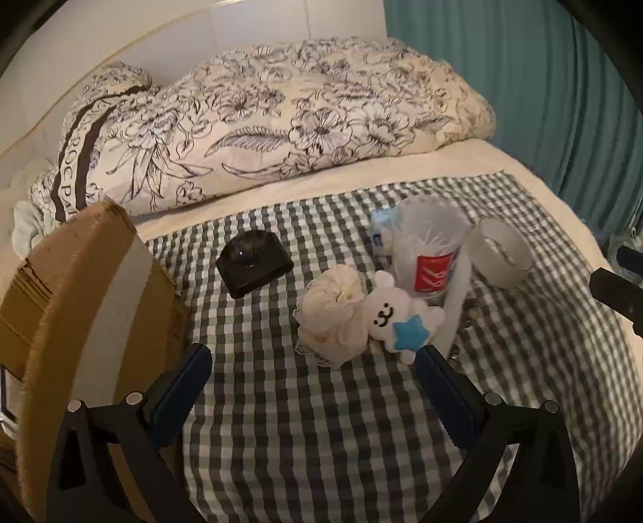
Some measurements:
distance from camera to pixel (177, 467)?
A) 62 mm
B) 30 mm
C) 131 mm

C

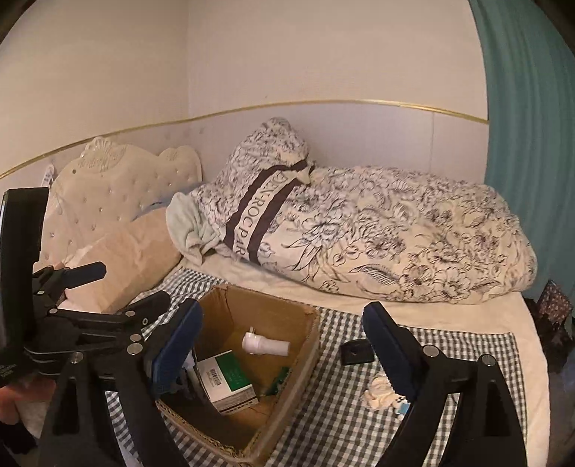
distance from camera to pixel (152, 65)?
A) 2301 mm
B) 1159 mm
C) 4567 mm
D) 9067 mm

B

